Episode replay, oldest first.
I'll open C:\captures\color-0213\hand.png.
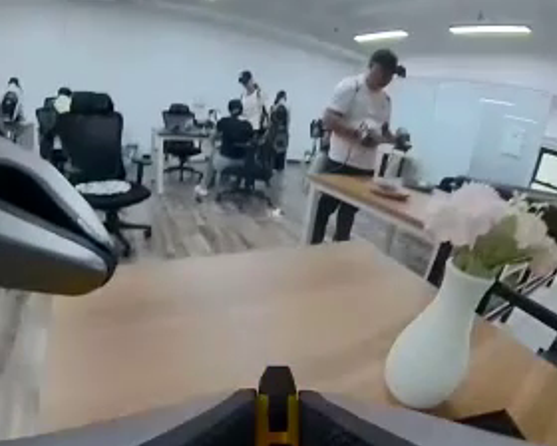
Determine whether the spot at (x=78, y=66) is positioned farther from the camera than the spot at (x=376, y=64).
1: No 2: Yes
2
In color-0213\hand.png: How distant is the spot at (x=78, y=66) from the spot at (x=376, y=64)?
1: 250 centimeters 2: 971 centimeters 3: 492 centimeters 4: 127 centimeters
3
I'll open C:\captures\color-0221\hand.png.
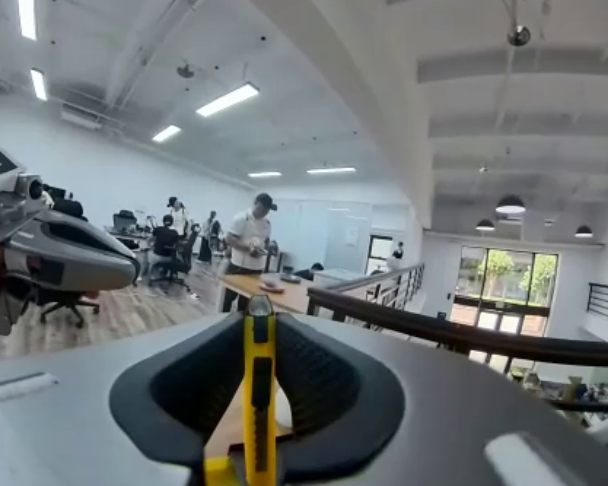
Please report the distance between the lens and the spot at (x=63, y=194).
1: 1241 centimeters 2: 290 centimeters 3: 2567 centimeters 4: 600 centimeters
2
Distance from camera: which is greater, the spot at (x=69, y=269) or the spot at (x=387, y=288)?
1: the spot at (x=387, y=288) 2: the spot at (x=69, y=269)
1
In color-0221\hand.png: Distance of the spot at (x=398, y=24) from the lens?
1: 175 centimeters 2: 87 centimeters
1
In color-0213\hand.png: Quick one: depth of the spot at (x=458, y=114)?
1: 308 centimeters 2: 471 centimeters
2
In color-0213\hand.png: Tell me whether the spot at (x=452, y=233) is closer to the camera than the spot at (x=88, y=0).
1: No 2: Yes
2
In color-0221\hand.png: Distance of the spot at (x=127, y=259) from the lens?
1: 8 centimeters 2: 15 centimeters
2
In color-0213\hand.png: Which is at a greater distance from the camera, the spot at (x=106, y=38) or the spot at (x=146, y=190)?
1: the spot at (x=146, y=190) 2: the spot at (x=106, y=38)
2
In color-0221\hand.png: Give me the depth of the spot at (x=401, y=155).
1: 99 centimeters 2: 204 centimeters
2
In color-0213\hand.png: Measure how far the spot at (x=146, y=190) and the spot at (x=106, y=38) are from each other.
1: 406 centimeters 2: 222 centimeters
1
